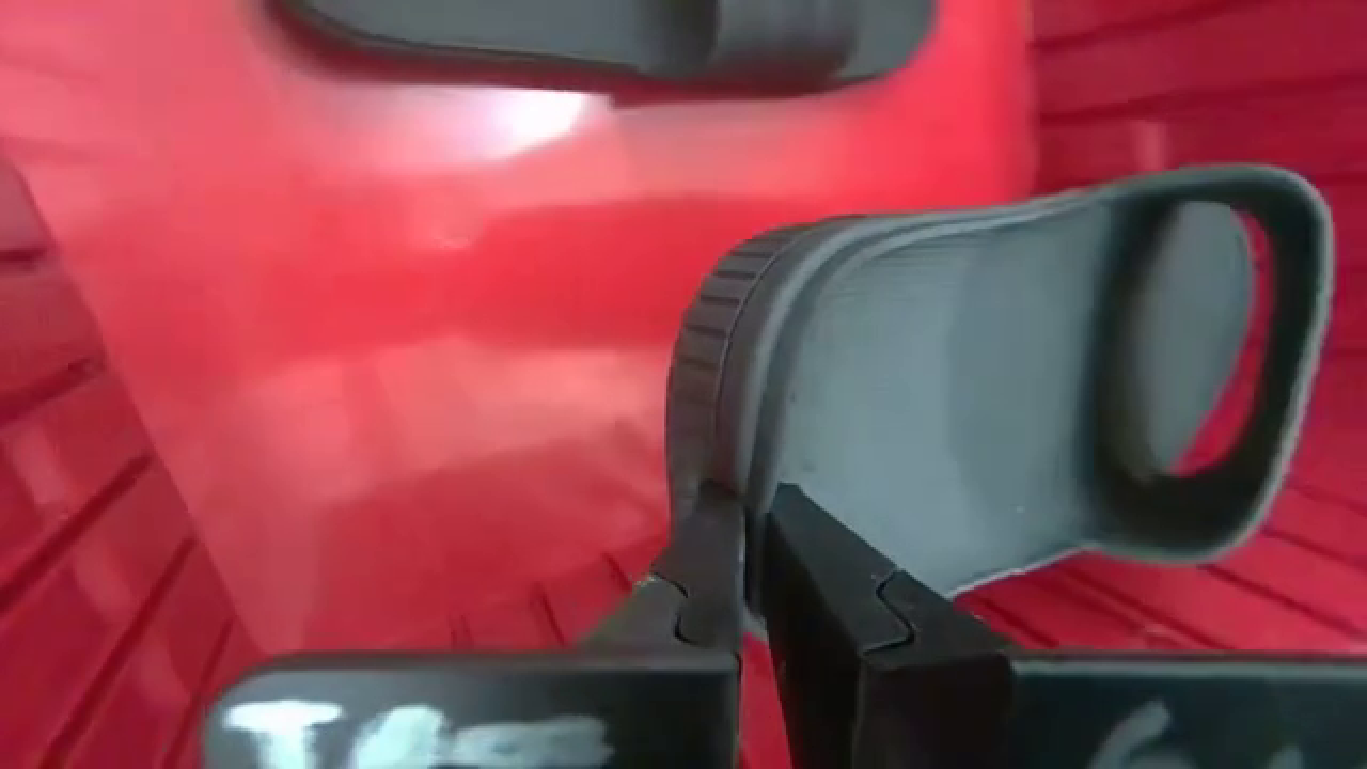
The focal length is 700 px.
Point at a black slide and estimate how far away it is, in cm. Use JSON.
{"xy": [804, 43], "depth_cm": 24.1}
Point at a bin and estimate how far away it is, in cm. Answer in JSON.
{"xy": [357, 259], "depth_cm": 24.2}
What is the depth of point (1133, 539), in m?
0.184
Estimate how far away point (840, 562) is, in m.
0.076
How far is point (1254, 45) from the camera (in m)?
0.251
